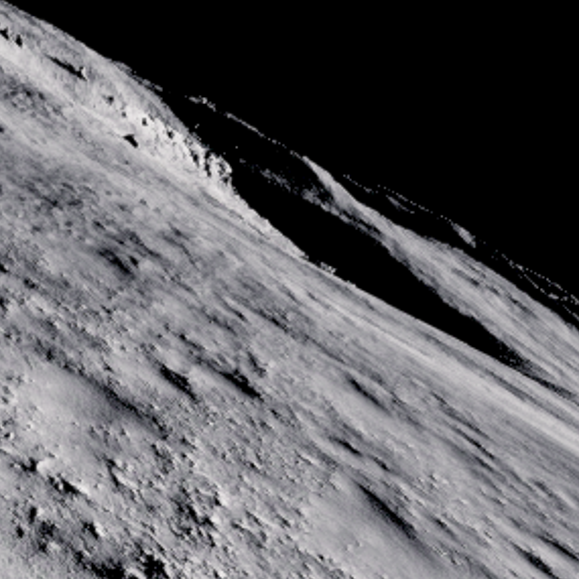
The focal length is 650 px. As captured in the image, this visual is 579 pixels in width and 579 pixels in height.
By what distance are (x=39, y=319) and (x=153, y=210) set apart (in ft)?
37.2

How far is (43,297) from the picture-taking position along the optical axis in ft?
21.8

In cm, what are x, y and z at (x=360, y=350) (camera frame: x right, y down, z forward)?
(145, 130, 1293)

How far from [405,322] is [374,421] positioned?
49873 millimetres

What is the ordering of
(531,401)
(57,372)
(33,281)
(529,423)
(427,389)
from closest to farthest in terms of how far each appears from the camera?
(57,372) < (33,281) < (427,389) < (529,423) < (531,401)

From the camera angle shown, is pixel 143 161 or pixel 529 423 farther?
pixel 143 161

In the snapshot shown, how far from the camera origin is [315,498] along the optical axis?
5.12 meters

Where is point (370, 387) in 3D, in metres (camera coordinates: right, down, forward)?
(1.32, 1.61, 10.20)

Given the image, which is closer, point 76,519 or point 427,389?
point 76,519

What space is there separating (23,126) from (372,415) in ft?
48.9

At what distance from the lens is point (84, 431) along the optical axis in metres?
4.32

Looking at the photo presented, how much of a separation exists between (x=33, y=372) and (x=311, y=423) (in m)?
3.17

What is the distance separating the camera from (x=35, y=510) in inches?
128

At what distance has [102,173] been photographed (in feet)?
62.7

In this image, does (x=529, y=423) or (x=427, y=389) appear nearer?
(x=427, y=389)

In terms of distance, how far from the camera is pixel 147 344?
6834 mm

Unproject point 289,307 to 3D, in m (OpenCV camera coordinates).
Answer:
(0.03, 0.47, 13.41)

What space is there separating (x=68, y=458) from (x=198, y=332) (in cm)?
433

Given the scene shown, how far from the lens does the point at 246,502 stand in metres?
4.47

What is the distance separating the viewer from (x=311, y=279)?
50.7m

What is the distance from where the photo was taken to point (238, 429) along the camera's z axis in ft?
18.9

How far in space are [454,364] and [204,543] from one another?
42.5 meters

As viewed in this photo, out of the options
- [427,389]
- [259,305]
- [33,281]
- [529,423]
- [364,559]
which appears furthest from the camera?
[529,423]
